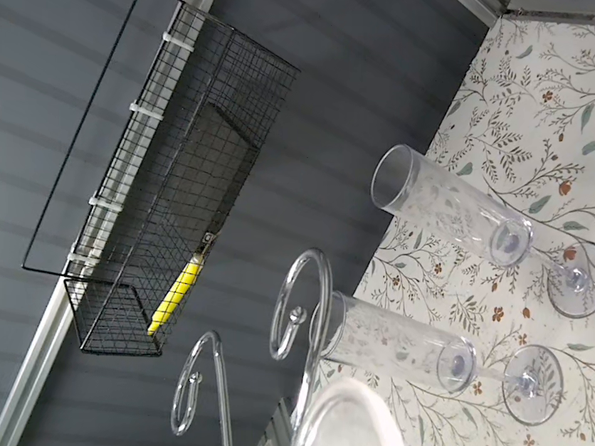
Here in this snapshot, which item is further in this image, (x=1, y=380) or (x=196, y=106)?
(x=1, y=380)

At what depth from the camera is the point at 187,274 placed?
60.0 centimetres

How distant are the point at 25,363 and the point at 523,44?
78.7 cm

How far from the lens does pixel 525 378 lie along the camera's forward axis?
17.37 inches

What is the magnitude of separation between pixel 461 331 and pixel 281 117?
1.252 feet

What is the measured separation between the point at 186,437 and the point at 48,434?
194mm

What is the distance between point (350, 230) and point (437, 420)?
349 mm

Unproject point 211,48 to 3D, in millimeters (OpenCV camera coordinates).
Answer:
(-100, -208, 654)

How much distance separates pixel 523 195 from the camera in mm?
521

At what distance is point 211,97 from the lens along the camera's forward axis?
67.2 cm

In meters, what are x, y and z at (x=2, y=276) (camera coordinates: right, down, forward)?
(-0.359, 0.064, 0.716)

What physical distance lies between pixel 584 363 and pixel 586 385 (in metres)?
0.02

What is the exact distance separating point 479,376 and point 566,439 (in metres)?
0.12

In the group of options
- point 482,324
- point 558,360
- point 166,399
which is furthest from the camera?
point 166,399

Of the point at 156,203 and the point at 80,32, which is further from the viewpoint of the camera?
the point at 156,203

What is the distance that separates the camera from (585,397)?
0.38 meters

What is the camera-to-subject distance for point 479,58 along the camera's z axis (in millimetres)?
681

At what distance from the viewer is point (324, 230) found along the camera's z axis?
2.623 feet

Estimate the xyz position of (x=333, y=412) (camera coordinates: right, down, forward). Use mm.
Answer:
(10, 46, 124)

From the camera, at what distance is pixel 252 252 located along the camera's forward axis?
2.572 ft

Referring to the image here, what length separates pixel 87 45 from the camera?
64.0cm

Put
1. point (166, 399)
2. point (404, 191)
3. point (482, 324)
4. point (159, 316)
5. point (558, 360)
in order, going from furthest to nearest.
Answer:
point (166, 399) > point (159, 316) > point (482, 324) > point (558, 360) > point (404, 191)

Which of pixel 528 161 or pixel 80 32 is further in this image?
pixel 80 32
